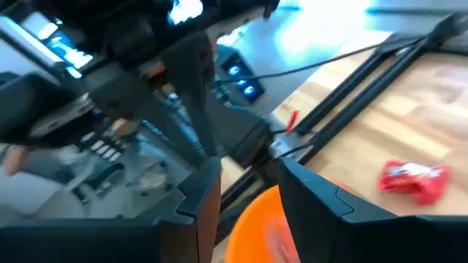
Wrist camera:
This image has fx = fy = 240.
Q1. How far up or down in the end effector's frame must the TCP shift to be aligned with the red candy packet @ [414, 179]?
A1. Down 109mm

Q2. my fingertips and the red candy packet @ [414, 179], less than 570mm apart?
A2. Yes

